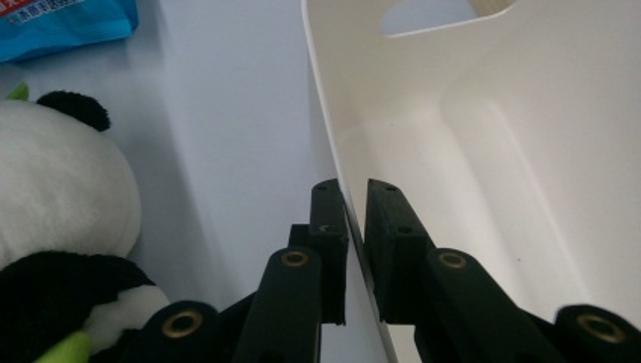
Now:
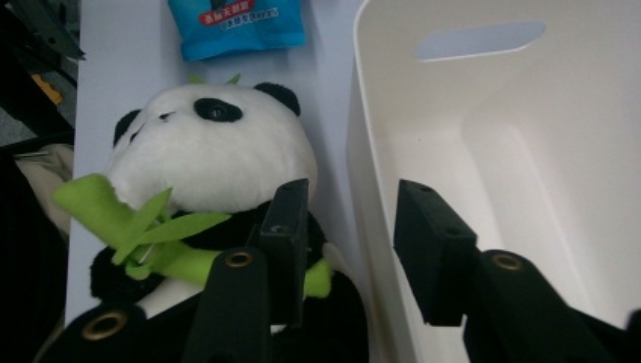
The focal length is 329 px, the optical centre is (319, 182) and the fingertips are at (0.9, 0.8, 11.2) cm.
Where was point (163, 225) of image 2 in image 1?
out of view
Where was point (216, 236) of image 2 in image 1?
out of view
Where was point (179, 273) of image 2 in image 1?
out of view
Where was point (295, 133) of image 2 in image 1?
[80, 158]
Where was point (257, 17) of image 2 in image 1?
[59, 4]
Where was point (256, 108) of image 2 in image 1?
[9, 132]
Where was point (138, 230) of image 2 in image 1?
out of view
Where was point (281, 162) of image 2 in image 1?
[43, 203]
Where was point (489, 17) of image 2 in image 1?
out of view
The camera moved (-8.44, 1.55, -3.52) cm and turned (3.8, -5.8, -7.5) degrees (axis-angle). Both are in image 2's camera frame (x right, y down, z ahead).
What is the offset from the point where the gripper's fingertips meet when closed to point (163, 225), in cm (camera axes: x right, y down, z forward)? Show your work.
In image 1: out of view, so can't triangulate
Estimated depth: about 13.4 cm
Right of the camera = (x - centre x) * depth / focal length = (163 - 319) * 13.4 / 329 = -6.4 cm
Down from the camera = (y - centre y) * depth / focal length = (225 - 182) * 13.4 / 329 = 1.8 cm
From the fingertips = (right, down, depth) - fingertips = (-6.4, 1.8, 13.4) - (0.9, 0.8, 11.2) = (-7.3, 1.0, 2.2) cm
Between the fingers? no
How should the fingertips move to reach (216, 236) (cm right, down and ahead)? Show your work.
In image 1: out of view, so can't triangulate
Estimated depth: about 16.1 cm
Right of the camera = (x - centre x) * depth / focal length = (216 - 319) * 16.1 / 329 = -5.0 cm
Down from the camera = (y - centre y) * depth / focal length = (236 - 182) * 16.1 / 329 = 2.6 cm
From the fingertips = (right, down, depth) - fingertips = (-5.0, 2.6, 16.1) - (0.9, 0.8, 11.2) = (-5.9, 1.8, 4.9) cm
Between the fingers? no
